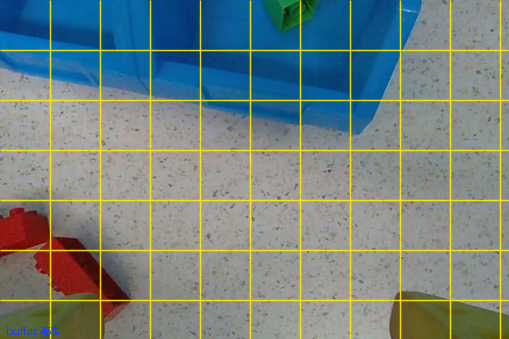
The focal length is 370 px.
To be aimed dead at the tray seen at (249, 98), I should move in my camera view up.
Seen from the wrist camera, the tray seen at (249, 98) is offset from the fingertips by 0.3 centimetres to the right.
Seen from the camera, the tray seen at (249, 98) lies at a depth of 24.1 centimetres.
